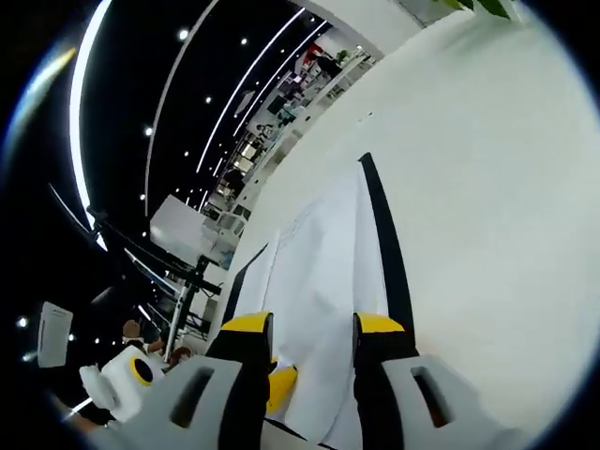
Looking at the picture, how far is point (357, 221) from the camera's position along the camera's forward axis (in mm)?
185

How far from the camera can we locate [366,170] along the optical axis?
9.04 inches

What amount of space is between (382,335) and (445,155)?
0.149 meters

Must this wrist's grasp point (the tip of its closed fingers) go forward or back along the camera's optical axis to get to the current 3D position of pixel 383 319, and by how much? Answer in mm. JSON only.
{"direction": "back", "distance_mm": 31}

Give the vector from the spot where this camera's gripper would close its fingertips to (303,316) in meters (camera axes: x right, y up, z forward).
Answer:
(-0.008, -0.018, 0.046)

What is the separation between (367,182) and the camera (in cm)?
21.1

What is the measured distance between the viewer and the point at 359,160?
258 millimetres

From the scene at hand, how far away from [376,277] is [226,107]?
5.706 m

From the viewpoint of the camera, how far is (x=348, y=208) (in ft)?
0.690

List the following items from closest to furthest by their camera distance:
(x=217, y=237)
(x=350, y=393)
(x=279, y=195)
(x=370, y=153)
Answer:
(x=350, y=393) → (x=370, y=153) → (x=279, y=195) → (x=217, y=237)

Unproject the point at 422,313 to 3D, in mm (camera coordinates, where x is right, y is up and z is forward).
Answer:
(66, -49, 94)

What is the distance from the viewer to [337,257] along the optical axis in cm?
17.8

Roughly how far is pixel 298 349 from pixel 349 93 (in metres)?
0.815

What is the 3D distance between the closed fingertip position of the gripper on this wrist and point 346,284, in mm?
40

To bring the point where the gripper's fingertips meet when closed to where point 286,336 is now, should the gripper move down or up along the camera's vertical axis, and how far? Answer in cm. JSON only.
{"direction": "down", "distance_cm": 4.3}

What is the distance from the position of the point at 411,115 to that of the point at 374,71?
54.4 cm

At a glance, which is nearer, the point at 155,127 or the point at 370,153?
the point at 370,153

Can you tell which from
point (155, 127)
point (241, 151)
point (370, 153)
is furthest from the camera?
point (241, 151)

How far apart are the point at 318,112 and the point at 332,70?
8.125ft

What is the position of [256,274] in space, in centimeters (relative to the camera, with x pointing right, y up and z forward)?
(-10.0, -8.6, 37.1)

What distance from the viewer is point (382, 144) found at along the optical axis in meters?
0.231

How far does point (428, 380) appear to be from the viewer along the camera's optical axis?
0.046 m

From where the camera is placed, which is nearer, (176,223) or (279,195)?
(279,195)

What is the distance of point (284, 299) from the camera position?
219 millimetres

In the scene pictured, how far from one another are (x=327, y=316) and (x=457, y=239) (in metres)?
0.110

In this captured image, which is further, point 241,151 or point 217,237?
point 241,151

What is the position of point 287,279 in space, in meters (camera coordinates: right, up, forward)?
(-0.025, -0.061, 0.237)
